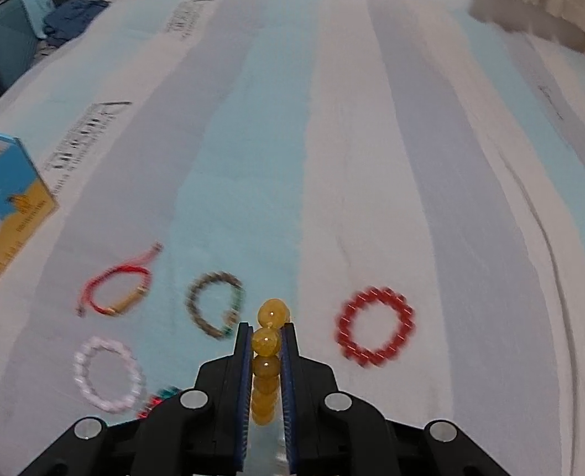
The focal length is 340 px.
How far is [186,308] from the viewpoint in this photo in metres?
0.304

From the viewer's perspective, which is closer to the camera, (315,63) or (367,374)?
(367,374)

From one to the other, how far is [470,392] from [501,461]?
8.0 cm

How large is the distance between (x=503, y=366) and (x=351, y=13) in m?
0.941

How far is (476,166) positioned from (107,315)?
20.49 inches

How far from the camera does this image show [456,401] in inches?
10.05

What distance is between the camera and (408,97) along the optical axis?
1.874 feet

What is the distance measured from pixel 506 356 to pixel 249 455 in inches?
10.24

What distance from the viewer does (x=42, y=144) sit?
477 millimetres

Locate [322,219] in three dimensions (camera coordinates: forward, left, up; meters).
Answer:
(0.373, -0.033, 0.020)

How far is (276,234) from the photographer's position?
0.358 metres

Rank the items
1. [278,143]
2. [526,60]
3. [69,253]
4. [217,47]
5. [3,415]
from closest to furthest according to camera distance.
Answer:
[3,415], [69,253], [278,143], [217,47], [526,60]

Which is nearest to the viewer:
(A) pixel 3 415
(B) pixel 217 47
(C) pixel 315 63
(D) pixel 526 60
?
(A) pixel 3 415

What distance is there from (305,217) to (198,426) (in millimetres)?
318

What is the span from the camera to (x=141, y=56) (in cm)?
68.8

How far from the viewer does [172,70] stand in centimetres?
62.6

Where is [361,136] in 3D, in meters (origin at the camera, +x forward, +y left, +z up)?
(0.484, -0.104, 0.150)

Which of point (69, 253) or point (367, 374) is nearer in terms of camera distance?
point (367, 374)

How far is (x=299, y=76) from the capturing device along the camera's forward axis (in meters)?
0.597

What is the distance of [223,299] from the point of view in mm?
311

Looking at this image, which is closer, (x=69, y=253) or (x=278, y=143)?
(x=69, y=253)

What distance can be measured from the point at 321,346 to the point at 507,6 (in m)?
1.330

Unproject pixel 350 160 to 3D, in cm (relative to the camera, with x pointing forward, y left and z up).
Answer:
(44.5, -7.9, 10.4)
